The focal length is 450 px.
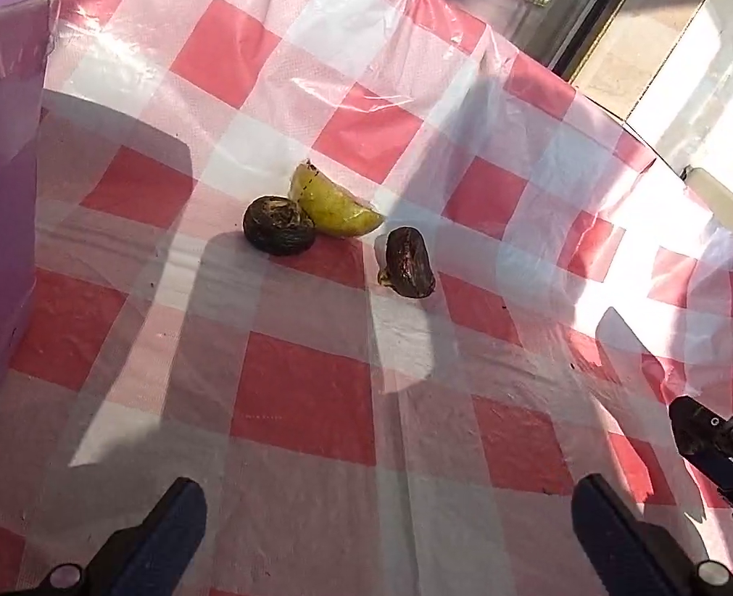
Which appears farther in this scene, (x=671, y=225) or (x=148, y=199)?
(x=671, y=225)

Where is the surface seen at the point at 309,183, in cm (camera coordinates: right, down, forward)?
(-3.2, -6.4, 24.5)

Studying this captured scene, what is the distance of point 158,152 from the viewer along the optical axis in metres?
0.247

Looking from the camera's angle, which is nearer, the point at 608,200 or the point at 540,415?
the point at 540,415

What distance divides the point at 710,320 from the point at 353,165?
379 millimetres

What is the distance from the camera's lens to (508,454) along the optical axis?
198 mm

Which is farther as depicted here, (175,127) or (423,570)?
(175,127)

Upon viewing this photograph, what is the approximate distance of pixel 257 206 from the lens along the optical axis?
23.6 centimetres

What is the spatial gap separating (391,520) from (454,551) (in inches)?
1.10

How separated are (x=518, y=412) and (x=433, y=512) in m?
0.092

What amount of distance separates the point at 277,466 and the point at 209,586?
5.0cm

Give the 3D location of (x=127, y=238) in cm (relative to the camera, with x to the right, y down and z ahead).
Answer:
(-11.9, -3.3, 20.1)

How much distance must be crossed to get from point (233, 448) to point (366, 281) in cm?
13.9

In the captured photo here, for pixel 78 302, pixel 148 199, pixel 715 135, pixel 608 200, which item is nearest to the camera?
pixel 78 302

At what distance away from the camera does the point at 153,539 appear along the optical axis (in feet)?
0.242

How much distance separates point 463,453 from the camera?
18.6cm

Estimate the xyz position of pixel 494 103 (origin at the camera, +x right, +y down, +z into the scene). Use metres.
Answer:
(0.088, -0.141, 0.289)

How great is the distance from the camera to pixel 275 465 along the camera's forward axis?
0.145 m

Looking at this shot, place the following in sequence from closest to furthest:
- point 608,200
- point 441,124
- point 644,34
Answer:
1. point 441,124
2. point 608,200
3. point 644,34

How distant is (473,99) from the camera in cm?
28.4

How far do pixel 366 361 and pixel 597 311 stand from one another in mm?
263

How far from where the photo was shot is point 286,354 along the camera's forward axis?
18.8 cm

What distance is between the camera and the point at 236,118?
25.9 centimetres
